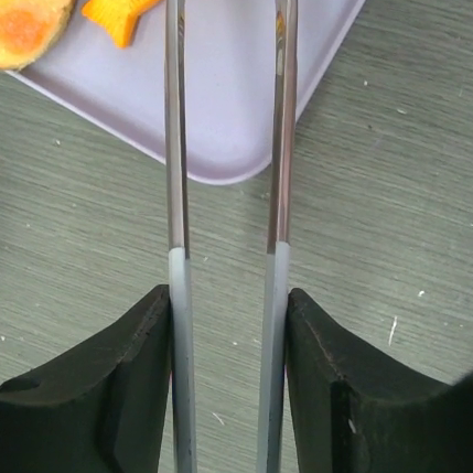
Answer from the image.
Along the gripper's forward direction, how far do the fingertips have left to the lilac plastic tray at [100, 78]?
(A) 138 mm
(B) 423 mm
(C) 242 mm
(A)
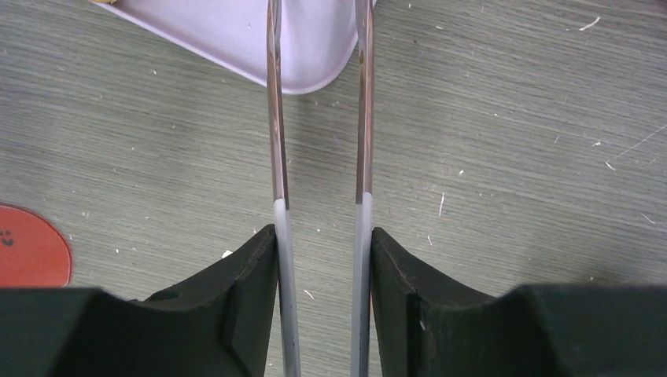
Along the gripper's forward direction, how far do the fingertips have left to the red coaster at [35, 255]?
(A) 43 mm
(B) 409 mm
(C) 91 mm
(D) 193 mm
(A)
